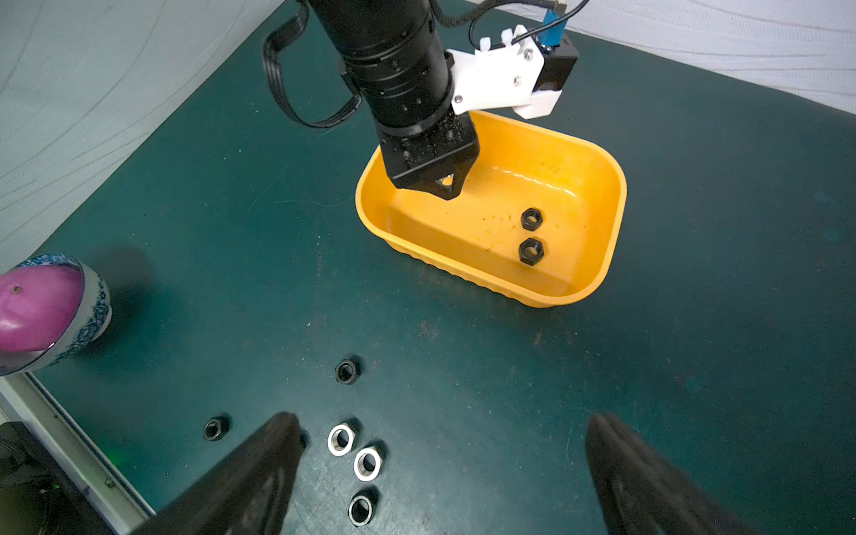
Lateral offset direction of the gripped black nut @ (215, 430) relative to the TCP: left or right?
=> left
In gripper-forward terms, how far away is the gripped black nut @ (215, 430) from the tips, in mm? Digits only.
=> 131
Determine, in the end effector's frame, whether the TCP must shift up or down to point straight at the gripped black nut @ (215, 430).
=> down
